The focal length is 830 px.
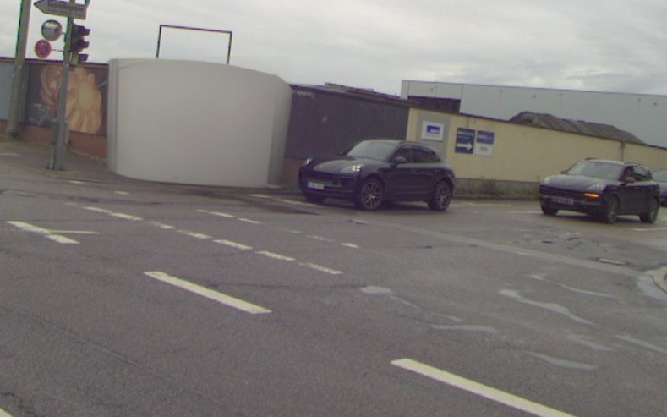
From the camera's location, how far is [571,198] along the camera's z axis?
76.8ft

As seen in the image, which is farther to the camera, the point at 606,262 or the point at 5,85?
the point at 5,85

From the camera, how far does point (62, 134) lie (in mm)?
18244

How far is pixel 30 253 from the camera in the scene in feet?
27.1

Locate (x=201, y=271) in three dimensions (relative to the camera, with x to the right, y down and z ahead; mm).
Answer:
(-1361, 620, 8549)

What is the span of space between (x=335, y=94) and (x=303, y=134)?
1.58 m

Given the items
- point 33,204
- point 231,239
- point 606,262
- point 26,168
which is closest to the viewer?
point 231,239

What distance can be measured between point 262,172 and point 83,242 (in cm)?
1166

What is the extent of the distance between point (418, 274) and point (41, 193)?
7.00 meters

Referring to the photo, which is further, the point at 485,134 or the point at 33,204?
the point at 485,134

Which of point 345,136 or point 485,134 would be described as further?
point 485,134

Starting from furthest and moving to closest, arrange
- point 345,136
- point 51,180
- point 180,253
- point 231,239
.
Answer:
point 345,136, point 51,180, point 231,239, point 180,253

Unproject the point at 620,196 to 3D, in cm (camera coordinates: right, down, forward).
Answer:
(784, -35, 2373)

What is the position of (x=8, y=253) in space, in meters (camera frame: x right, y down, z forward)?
(-3.19, 0.43, 8.03)

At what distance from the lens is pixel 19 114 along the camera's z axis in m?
23.3

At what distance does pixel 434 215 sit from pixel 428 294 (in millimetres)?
10703

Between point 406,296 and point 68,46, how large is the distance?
473 inches

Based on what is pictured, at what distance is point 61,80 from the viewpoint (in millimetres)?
22406

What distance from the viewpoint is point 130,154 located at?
20489 millimetres

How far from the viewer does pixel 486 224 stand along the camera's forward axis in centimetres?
1881

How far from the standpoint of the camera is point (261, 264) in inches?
379

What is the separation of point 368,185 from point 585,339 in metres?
11.3

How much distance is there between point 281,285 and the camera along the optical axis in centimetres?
848
